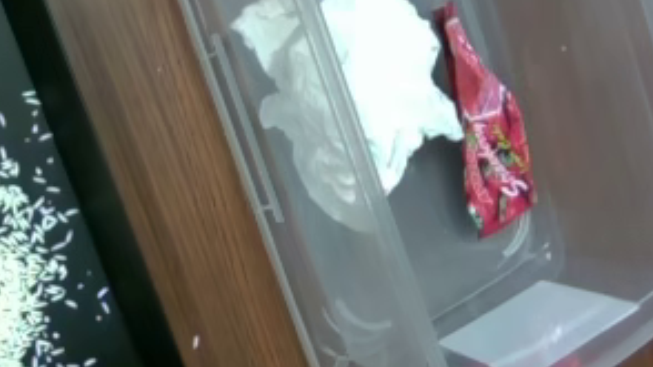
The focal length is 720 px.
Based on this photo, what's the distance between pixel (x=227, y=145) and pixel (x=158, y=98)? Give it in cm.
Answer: 4.5 cm
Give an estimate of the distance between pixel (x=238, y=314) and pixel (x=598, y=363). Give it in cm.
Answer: 17.0 cm
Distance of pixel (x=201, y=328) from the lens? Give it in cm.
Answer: 36.8 cm
